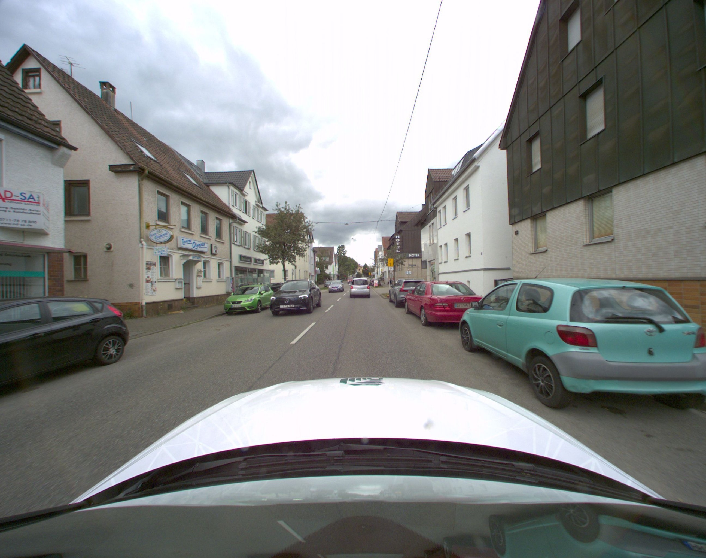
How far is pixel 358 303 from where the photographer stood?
16.7 metres

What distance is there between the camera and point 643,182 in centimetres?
587

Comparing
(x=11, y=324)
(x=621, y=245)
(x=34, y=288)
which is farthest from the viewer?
(x=34, y=288)

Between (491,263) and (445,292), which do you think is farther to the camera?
(491,263)

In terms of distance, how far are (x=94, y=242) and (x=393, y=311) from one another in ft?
43.5

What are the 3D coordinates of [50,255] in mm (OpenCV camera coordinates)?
(-9361, -670, 8053)

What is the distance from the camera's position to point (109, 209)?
1135 centimetres

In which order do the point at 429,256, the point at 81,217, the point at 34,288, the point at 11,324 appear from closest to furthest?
the point at 11,324, the point at 34,288, the point at 81,217, the point at 429,256

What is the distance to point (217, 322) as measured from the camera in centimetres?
1093

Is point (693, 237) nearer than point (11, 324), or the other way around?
point (11, 324)

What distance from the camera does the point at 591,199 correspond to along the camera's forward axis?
7.41 metres

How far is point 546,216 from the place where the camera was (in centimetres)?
894

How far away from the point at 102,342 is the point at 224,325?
188 inches

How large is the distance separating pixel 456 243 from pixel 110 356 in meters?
17.5

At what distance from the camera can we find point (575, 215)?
25.3ft

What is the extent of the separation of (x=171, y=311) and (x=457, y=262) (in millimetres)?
16561

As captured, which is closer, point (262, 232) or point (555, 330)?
point (555, 330)

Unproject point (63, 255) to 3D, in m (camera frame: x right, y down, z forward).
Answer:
(-9.34, -0.68, 8.39)

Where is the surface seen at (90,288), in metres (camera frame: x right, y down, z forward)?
(-11.41, 0.48, 11.25)

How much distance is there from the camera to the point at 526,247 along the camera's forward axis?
1004cm

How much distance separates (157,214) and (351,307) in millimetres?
10351

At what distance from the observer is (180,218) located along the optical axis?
46.1 feet

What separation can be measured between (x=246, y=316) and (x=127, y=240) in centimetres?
583
